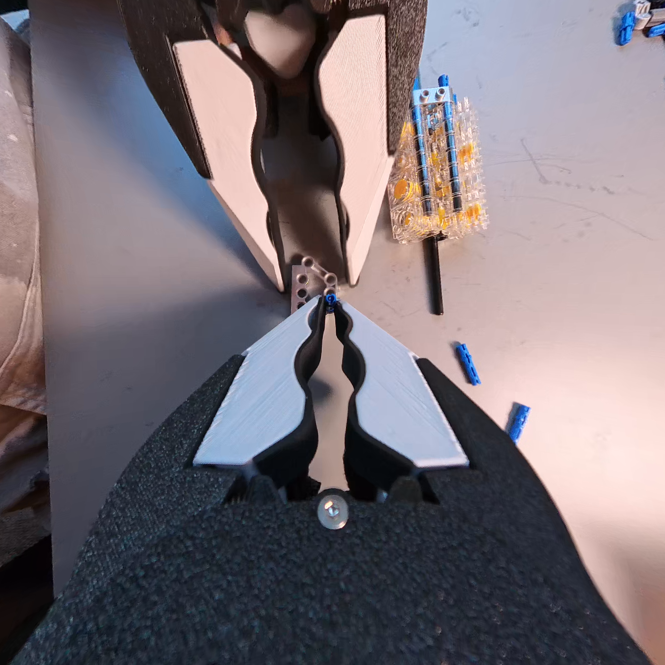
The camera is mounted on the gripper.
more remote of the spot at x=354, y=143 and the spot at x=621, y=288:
The spot at x=621, y=288
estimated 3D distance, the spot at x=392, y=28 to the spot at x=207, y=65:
6 cm
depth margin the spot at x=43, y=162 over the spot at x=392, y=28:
8 cm
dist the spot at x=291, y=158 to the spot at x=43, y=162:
16 cm
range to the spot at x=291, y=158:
17 cm
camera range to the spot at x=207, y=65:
10 cm
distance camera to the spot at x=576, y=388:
16 cm
